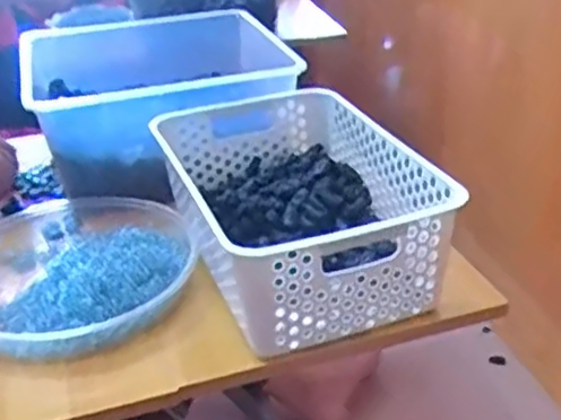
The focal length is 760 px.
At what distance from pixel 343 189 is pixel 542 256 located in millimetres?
551

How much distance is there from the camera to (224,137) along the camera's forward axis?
2.694 feet

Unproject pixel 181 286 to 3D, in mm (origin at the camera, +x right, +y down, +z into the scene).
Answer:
(-87, 67, 673)

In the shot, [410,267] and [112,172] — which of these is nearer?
[410,267]

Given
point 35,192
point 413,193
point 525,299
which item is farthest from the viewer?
point 525,299

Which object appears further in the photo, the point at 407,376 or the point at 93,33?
the point at 407,376

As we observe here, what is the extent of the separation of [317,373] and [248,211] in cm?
54.6

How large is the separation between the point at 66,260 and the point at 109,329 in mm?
106

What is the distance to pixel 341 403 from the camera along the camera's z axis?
1247 mm

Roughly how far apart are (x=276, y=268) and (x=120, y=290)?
170 mm

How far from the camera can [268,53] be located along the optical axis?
3.181ft

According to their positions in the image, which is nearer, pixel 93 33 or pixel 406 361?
pixel 93 33

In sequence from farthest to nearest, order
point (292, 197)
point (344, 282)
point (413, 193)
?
point (292, 197)
point (413, 193)
point (344, 282)

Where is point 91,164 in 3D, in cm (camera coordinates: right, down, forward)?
(-19.7, -4.8, 79.9)

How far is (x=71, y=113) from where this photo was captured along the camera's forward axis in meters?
0.786

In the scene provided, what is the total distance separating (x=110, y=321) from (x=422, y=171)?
11.57 inches

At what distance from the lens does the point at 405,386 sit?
130.6cm

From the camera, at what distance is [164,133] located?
782 mm

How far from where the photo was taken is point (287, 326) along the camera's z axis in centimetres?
59.7

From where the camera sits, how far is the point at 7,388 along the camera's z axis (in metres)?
0.628

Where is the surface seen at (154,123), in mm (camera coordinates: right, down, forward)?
(-126, -87, 767)

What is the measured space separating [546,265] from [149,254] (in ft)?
2.316

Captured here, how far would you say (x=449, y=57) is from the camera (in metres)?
1.517
